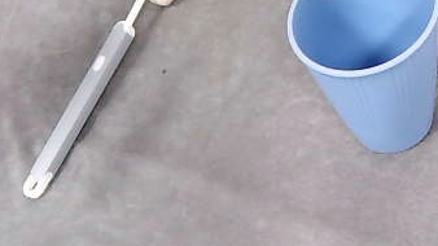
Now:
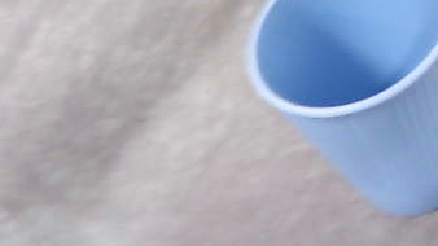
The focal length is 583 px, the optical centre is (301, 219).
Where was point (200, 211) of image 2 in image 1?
[221, 147]
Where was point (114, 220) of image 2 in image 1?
[146, 153]
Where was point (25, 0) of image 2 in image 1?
out of view
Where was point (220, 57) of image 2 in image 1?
[231, 22]
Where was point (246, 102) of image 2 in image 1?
[256, 61]
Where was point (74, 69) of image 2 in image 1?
[94, 23]
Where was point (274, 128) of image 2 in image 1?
[280, 83]
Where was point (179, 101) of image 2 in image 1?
[196, 57]
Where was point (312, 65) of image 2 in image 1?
[327, 37]
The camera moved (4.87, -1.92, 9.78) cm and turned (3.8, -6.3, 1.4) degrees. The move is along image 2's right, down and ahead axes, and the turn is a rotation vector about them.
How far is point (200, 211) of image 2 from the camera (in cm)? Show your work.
In image 1: (221, 147)
Lens distortion: small
Without the rotation = (221, 147) rotated by (-3.8, 6.3, -1.4) degrees = (285, 188)
Disparity in x = 285 - 200 = 85 px
Pixels from centre = 285 - 301 = -16 px
Depth = (focal length * move right - pixels from centre * move ahead) / disparity = (583 * 4.87 - (-16) * 9.78) / 85 = (2839.21 - (-156.48)) / 85 = 2995.69 / 85 = 35.2 cm
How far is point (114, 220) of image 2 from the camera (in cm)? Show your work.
In image 1: (146, 153)
Lens distortion: small
Without the rotation = (146, 153) rotated by (-3.8, 6.3, -1.4) degrees = (213, 196)
Disparity in x = 213 - 114 = 99 px
Pixels from centre = 213 - 301 = -88 px
Depth = (focal length * move right - pixels from centre * move ahead) / disparity = (583 * 4.87 - (-88) * 9.78) / 99 = (2839.21 - (-860.64)) / 99 = 3699.85 / 99 = 37.4 cm
